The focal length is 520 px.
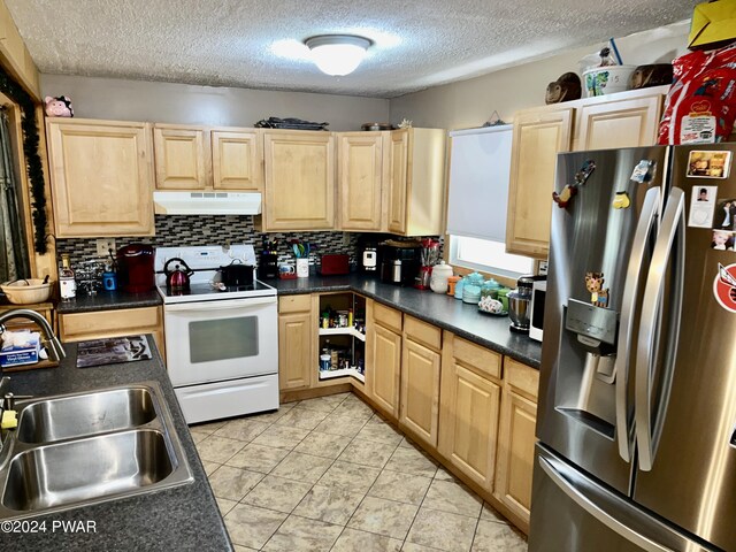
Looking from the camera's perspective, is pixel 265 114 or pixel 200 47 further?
pixel 265 114

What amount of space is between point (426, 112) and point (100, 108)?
2.34m

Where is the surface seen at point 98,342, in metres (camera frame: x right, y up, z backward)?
(-1.23, -0.30, -2.36)

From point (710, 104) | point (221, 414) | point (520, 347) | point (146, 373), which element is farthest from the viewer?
point (221, 414)

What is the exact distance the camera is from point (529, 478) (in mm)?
2320

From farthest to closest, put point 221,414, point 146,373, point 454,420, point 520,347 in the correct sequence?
point 221,414 > point 454,420 > point 520,347 > point 146,373

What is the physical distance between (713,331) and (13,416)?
1.97 metres

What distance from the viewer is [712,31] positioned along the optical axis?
1617mm

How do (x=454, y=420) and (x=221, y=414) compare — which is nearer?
(x=454, y=420)

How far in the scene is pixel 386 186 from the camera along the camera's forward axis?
3.85 metres

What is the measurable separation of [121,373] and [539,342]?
1.82 metres

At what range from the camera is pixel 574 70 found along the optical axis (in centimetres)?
272

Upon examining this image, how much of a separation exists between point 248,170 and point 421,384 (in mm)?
1960

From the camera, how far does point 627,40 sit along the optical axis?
7.91 feet

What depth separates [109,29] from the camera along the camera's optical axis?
7.95 feet

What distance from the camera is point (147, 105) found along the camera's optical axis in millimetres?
3723

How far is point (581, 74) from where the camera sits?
2.37 metres

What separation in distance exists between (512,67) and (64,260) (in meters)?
3.10

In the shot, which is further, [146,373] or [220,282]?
[220,282]

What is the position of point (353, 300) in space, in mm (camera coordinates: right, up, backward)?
(-112, -193, -4039)

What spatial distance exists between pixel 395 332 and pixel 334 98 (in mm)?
2122

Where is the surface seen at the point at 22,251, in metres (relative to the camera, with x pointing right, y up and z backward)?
(-2.23, 0.16, -3.33)

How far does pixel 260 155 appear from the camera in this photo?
3.77 m
